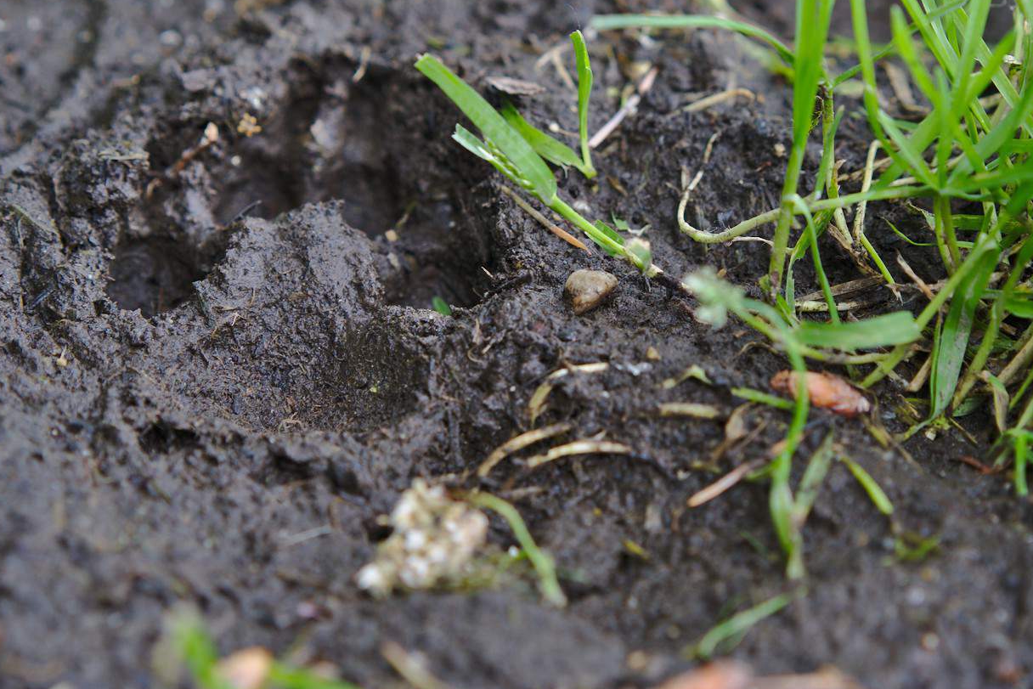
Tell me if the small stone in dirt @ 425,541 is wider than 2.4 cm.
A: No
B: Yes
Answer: A
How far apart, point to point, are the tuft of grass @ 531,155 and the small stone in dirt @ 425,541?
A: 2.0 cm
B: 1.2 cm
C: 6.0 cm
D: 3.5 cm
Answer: C
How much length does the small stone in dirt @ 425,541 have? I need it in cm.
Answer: 1.8 cm
